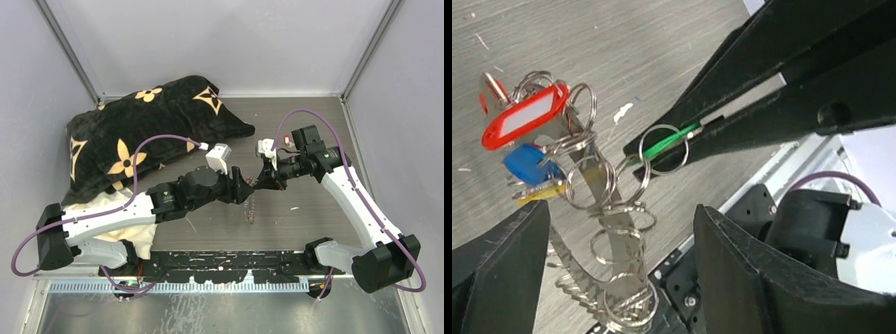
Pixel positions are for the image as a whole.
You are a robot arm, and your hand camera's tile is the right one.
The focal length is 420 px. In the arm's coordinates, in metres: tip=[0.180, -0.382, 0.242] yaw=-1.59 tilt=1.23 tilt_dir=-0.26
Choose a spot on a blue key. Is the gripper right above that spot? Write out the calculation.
Blue key: at (527, 162)
Where the gripper would land: (604, 215)
Gap right in the picture ≈ -0.016 m
Gap up in the picture ≈ 0.028 m
Picture right, in the arm's axes = (cos(yaw), sin(yaw)) = (cos(-1.59), sin(-1.59)) = (-0.019, -1.000)
Picture up, in the arm's axes = (-sin(yaw), cos(yaw)) = (1.000, -0.019)
Move = gap right * picture right + gap up * picture up = -0.016 * (-0.019, -1.000) + 0.028 * (1.000, -0.019) = (0.028, 0.015) m
Goal = tip + move = (0.180, -0.382) + (0.028, 0.015) = (0.208, -0.367) m
Length of the move = sqrt(0.028^2 + 0.015^2) = 0.032 m
Lined up (within 0.02 m)? 0.032 >= 0.02, so no
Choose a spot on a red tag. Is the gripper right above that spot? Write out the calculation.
Red tag: at (527, 116)
Where the gripper would land: (604, 215)
Gap right in the picture ≈ -0.023 m
Gap up in the picture ≈ 0.044 m
Picture right, in the arm's axes = (cos(yaw), sin(yaw)) = (cos(-1.59), sin(-1.59)) = (-0.019, -1.000)
Picture up, in the arm's axes = (-sin(yaw), cos(yaw)) = (1.000, -0.019)
Move = gap right * picture right + gap up * picture up = -0.023 * (-0.019, -1.000) + 0.044 * (1.000, -0.019) = (0.044, 0.022) m
Goal = tip + move = (0.180, -0.382) + (0.044, 0.022) = (0.224, -0.360) m
Length of the move = sqrt(0.044^2 + 0.022^2) = 0.049 m
Lined up (within 0.02 m)? 0.049 >= 0.02, so no
